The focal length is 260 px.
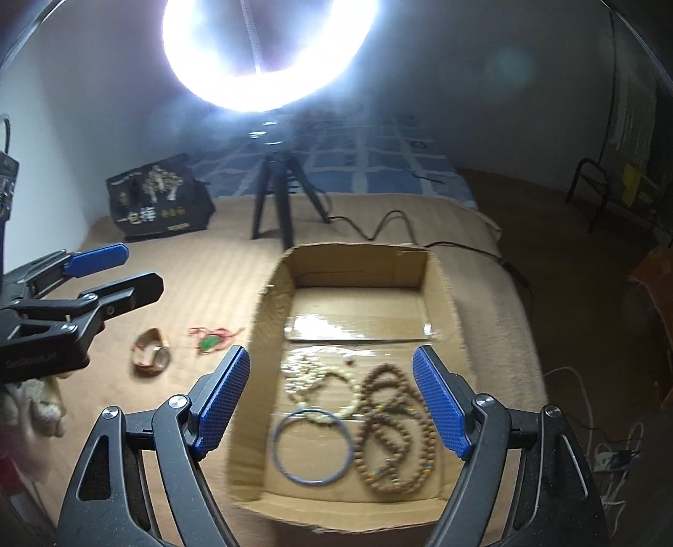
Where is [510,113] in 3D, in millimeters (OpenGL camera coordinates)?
(1082, 1003, -1042)

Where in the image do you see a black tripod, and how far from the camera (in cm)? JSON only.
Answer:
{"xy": [282, 200], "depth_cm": 31.3}

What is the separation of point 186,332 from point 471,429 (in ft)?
1.060

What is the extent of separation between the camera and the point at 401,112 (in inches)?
47.72

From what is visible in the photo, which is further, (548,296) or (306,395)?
(548,296)

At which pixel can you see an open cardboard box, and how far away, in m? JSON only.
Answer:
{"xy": [437, 294], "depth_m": 0.252}

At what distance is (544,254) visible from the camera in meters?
0.832

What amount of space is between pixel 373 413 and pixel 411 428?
0.127ft

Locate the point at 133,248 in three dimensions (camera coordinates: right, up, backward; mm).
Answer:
(-423, 68, -435)

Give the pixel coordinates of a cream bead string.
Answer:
(311, 375)

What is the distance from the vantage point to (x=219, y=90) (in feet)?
0.745

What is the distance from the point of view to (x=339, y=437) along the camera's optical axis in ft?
0.644

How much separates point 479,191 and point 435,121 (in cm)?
48.2

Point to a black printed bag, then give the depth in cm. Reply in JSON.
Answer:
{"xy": [159, 197], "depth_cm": 39.9}

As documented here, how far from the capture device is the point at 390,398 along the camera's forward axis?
0.216 meters

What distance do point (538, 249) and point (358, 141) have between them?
88.2 cm

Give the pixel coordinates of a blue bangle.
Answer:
[311,447]

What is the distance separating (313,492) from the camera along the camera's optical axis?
0.162 meters

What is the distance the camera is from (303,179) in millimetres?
350

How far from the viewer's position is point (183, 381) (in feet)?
0.793

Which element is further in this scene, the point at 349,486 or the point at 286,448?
the point at 286,448

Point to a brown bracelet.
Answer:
[152, 357]

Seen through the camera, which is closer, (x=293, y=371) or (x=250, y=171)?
(x=293, y=371)
